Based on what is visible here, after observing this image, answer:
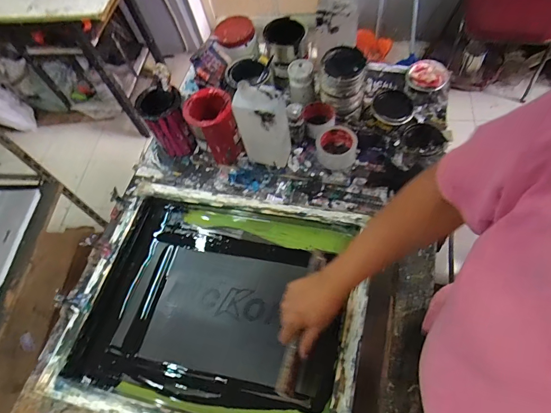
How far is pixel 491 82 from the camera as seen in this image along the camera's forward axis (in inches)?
77.85

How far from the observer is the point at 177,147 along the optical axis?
0.921 metres

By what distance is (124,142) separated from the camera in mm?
2197

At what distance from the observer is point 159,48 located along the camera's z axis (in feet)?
7.110

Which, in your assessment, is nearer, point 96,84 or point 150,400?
point 150,400

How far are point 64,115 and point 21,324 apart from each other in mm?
1306

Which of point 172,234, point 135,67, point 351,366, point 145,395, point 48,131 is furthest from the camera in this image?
point 48,131

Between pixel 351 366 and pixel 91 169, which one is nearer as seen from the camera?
pixel 351 366

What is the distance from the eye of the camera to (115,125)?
2.154 m

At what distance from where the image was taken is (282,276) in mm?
732

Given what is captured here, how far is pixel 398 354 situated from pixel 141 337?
0.507m

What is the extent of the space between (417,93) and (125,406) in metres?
0.979

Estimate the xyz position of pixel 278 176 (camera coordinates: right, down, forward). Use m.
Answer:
(0.007, -0.074, 0.864)

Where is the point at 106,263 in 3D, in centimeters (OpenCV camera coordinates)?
(-36.2, 12.2, 78.0)

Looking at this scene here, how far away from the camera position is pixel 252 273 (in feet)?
2.457

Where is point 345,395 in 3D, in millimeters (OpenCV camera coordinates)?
(116, 313, 578)

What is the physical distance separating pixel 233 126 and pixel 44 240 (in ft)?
5.000

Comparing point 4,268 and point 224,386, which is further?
point 4,268

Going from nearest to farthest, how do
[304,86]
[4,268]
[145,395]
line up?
1. [145,395]
2. [304,86]
3. [4,268]

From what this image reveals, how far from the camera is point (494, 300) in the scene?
11.06 inches

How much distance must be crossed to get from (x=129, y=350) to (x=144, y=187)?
0.361 metres

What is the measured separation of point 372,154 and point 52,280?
1715 mm

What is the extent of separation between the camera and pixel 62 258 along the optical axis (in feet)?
6.112
